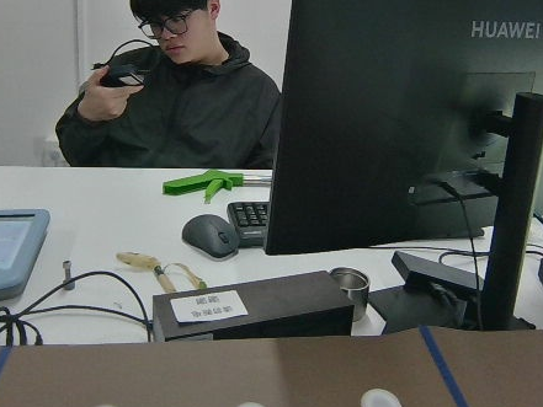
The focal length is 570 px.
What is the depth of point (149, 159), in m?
1.302
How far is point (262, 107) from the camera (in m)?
1.400
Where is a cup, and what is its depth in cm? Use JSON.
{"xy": [349, 278], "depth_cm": 76.3}
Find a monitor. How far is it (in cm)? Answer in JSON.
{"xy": [404, 67], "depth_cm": 61.1}
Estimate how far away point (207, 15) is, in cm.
136.7
